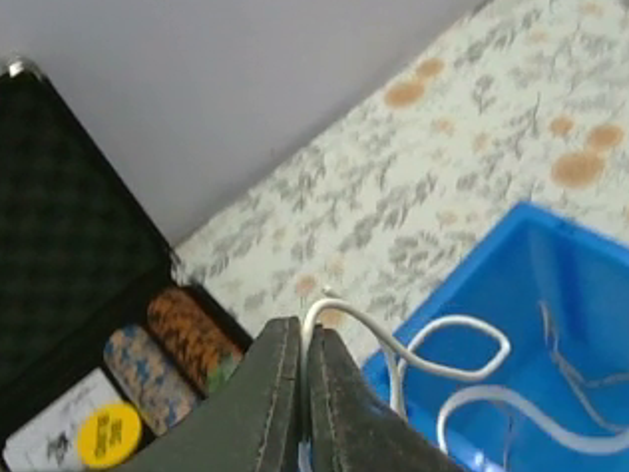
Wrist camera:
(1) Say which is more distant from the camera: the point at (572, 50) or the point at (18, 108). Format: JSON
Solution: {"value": "point at (572, 50)"}
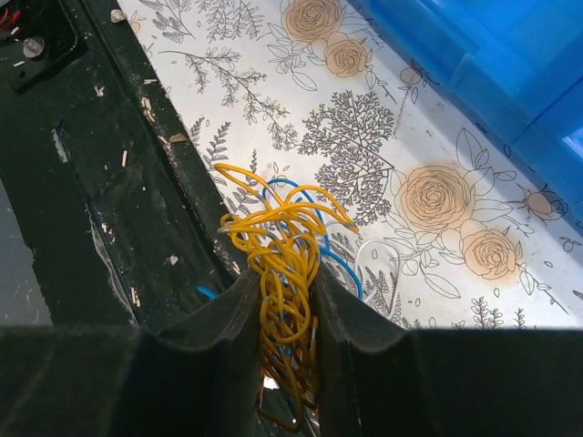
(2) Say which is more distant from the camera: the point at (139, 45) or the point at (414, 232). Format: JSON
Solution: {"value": "point at (139, 45)"}
